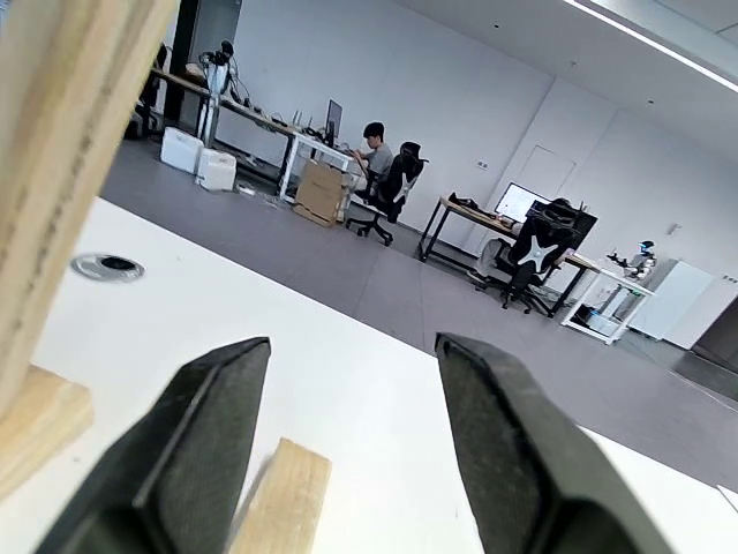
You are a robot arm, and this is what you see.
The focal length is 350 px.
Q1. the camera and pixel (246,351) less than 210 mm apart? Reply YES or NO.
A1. YES

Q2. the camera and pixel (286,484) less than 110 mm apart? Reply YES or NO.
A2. NO

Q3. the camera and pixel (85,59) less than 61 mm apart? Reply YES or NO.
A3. NO

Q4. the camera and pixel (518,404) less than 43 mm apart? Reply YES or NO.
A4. NO

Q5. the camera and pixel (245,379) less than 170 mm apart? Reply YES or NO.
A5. YES

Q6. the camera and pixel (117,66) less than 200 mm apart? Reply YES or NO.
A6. YES

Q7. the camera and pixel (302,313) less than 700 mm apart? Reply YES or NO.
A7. YES

